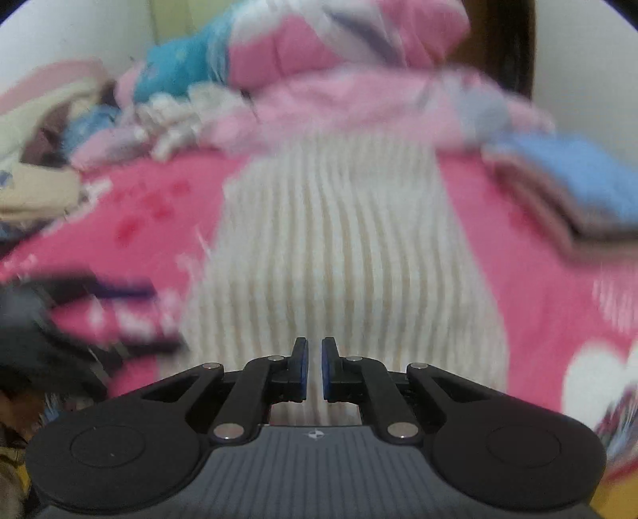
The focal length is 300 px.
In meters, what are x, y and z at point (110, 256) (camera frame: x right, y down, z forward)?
(-0.311, -0.029, 0.372)

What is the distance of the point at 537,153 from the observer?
305 mm

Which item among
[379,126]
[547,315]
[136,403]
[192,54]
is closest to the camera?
[136,403]

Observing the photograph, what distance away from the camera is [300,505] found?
0.038 meters

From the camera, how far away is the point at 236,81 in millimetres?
706

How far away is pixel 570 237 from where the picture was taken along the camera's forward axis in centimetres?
27.1

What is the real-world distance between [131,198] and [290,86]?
47.9 centimetres

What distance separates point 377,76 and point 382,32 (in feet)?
0.427

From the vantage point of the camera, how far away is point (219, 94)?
702 millimetres

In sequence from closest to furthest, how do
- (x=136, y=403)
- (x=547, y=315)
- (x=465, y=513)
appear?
1. (x=465, y=513)
2. (x=136, y=403)
3. (x=547, y=315)

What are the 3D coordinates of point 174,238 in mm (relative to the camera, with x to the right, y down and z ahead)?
(-198, -52, 383)

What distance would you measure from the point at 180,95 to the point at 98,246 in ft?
1.957

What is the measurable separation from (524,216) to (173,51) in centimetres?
106.4

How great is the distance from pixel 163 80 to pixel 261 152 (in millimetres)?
529

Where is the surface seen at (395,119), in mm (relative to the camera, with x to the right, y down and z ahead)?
(161, -320, 540)

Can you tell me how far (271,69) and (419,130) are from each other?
17.43 inches

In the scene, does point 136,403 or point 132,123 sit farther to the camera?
point 132,123

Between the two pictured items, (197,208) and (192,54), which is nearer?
(197,208)

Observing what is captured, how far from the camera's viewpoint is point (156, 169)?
0.623m

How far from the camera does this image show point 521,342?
0.216 m

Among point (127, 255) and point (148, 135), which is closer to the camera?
point (127, 255)

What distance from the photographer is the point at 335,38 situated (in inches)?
22.07

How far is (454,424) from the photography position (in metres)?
0.056
